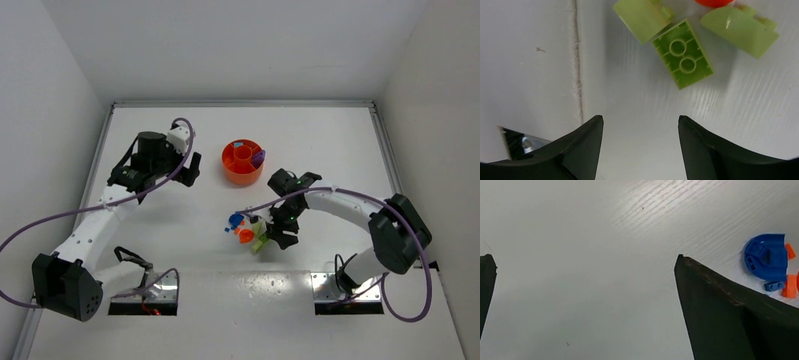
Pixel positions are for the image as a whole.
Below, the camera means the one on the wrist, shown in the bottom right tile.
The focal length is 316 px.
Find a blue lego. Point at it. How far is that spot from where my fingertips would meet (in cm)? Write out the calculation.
Where the fingertips would meet: pixel (583, 263), depth ≈ 14.9 cm
Blue lego: pixel (763, 256), depth ≈ 31.9 cm
Forward = object depth - fingertip depth = 31.9 - 14.9 = 17.0 cm
Right of the fingertips ≈ 17.6 cm
Down from the fingertips ≈ 1.4 cm
Straight-line distance = √(forward² + right² + down²) = √(17.0² + 17.6² + 1.4²) = 24.5 cm
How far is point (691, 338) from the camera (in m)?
0.13
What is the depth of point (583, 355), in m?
0.33
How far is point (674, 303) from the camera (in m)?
0.33
